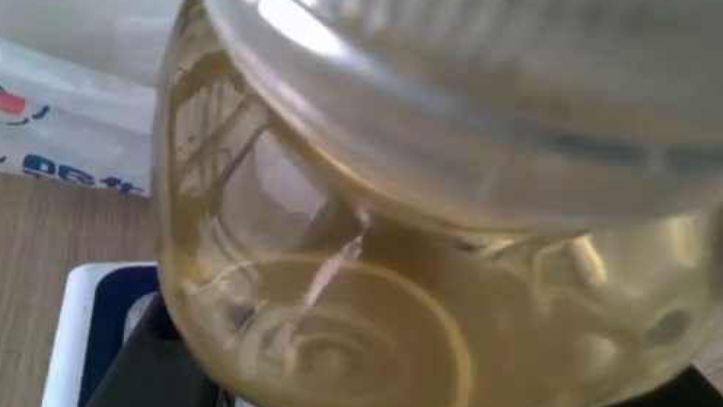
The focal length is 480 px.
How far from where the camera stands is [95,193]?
0.875ft

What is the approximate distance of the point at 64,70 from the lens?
0.211m

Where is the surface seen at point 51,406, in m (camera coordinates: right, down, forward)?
(-0.108, 0.071, 0.155)

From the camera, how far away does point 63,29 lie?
0.305 metres

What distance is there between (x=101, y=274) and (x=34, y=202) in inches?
3.83

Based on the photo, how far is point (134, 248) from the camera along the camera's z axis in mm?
253

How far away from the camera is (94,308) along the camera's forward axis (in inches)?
7.15

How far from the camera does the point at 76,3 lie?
315 millimetres

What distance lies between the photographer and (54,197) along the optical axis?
0.835 ft

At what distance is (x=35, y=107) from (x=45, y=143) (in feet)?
0.080

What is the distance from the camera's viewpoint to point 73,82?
0.688 ft

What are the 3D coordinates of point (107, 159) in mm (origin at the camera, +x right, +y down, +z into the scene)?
(-136, -24, 246)

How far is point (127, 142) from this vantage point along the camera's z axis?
0.243 metres

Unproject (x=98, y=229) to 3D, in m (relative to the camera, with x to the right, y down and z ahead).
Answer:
(-0.146, 0.014, 0.253)
